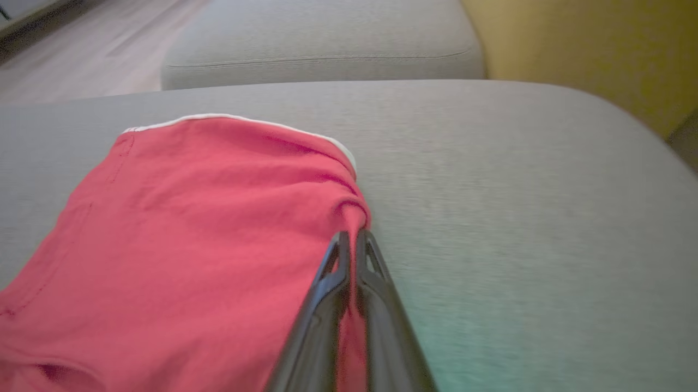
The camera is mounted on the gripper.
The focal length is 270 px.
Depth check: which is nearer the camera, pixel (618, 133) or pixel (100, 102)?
pixel (618, 133)
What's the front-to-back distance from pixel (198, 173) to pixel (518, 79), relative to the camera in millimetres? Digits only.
203
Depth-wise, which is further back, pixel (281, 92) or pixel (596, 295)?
pixel (281, 92)
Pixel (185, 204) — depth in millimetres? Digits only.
176
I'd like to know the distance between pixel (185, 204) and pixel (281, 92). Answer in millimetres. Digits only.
180
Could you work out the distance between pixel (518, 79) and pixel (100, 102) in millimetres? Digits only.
558
